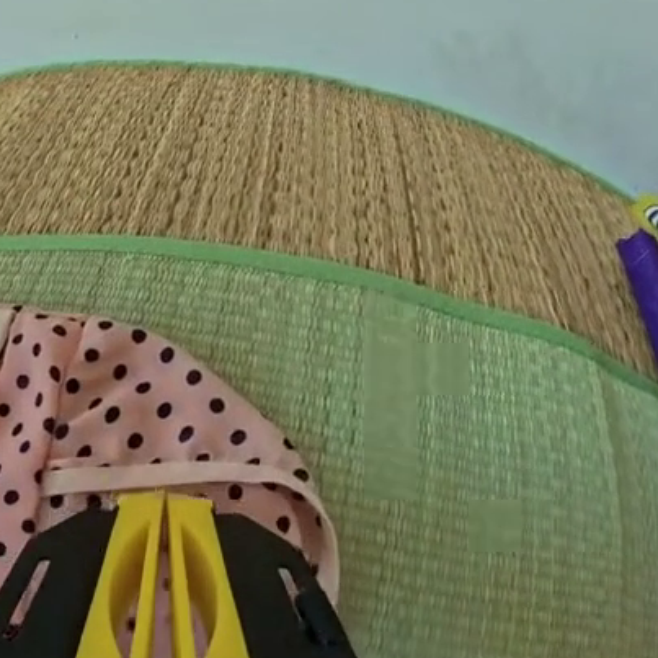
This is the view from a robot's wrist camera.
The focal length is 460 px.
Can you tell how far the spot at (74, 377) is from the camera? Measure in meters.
~0.203m.
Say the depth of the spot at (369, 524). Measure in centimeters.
~21.6cm.
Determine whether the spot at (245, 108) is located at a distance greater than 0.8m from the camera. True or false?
False.
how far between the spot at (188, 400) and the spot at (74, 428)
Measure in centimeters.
~5.8cm.
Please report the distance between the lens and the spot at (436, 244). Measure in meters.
~0.356m.
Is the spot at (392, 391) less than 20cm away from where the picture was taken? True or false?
False.
